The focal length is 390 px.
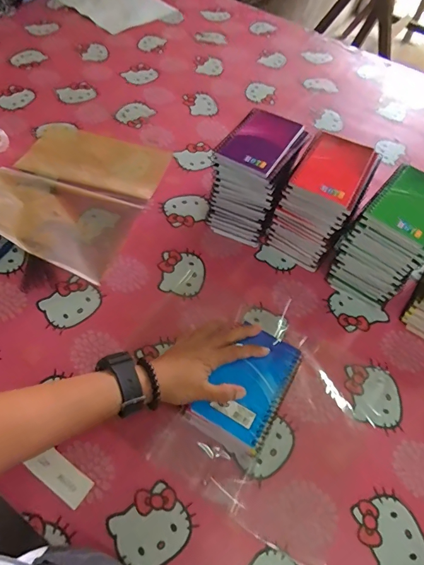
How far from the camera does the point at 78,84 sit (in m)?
0.86

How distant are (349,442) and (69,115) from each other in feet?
2.50

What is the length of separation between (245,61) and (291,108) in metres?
0.20

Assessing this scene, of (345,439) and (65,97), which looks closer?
(345,439)

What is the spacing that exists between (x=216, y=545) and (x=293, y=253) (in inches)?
16.02

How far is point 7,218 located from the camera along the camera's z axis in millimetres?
606

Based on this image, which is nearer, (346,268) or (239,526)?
(239,526)

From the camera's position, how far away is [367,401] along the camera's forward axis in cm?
51.2

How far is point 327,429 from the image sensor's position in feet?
1.59

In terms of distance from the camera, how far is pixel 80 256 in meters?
0.60

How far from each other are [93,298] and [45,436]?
25.2 centimetres

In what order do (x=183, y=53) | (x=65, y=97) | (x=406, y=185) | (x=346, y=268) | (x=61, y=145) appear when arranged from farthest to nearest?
(x=183, y=53)
(x=65, y=97)
(x=61, y=145)
(x=346, y=268)
(x=406, y=185)

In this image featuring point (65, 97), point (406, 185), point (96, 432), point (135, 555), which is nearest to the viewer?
point (135, 555)

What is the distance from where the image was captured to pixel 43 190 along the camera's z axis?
25.49 inches

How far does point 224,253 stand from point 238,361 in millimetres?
218

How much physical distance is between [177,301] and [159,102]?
0.50m

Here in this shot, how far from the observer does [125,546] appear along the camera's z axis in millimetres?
412

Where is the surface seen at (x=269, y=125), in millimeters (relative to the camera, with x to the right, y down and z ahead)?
(85, -232, 575)

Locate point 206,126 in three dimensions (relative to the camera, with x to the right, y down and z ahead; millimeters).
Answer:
(-11, -321, 804)

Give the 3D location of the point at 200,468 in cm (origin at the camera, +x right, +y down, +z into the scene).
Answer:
(-1.4, 21.7, 45.5)

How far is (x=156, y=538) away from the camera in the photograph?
0.42m

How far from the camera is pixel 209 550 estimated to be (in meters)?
0.42

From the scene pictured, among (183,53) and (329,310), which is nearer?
(329,310)
